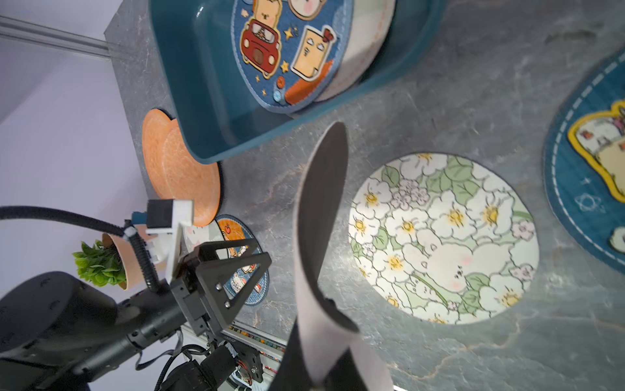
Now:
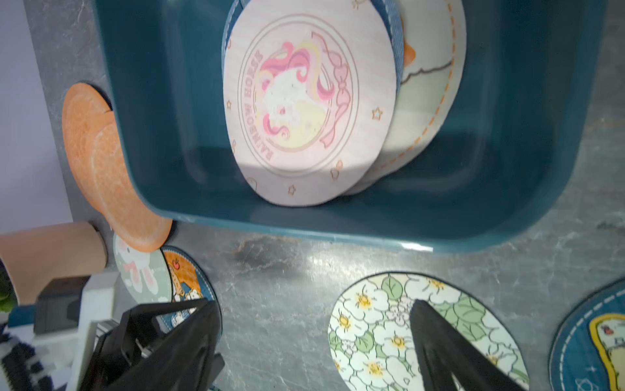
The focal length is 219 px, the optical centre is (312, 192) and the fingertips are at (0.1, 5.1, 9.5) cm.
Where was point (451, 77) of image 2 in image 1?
out of view
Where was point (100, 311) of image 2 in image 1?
[184, 216]
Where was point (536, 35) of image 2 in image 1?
out of view
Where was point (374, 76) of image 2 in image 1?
out of view
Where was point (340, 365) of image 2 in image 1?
[366, 271]
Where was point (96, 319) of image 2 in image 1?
[182, 222]
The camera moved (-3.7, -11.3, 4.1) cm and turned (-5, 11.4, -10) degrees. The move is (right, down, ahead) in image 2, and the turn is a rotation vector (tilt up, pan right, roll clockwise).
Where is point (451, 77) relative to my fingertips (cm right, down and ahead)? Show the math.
Same point in image 1: out of view, so can't triangulate
Depth by eye ≈ 15.7 cm
Right of the camera ≈ 10.0 cm
Down from the camera ≈ -7.7 cm
From the fingertips = (right, down, depth) − fingertips = (10.0, -7.7, 15.7) − (0.1, 5.1, 9.5) = (9.9, -12.8, 6.2) cm
Would closing now pinch that exact spot? no
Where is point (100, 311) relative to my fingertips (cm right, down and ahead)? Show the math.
Same point in image 1: (184, 216)
Lens distortion: small
With the camera's turn undone = (184, 216) rotated by (5, -11.4, 10) degrees = (116, 169)
Shift in y = 169 − 311 = -142 px
Pixels from centre = 169 − 192 = -23 px
Depth = (focal length × move down − pixels from centre × move ahead) ÷ shift = (219 × (-11.3) − (-23) × 4.1) ÷ (-142) = (-2474.7 − (-94.3)) ÷ (-142) = -2380.4 ÷ (-142) = 16.8 cm
Right of the camera ≈ -16.3 cm
Down from the camera ≈ 8.6 cm
From the fingertips = (right, down, depth) − fingertips = (-16.3, 8.6, 16.8) − (0.1, 5.1, 9.5) = (-16.4, 3.5, 7.3) cm
Would closing now pinch that exact spot? no
